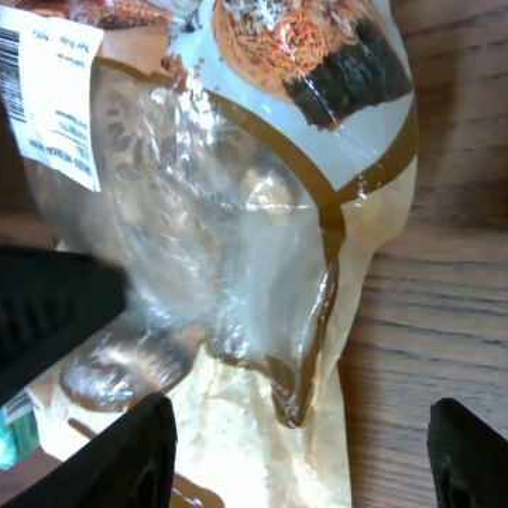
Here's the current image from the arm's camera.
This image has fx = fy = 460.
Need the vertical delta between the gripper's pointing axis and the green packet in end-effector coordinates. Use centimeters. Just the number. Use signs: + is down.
7.5
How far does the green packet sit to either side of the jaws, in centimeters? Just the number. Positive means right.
-12.6
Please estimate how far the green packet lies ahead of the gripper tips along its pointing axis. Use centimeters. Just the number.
6.2
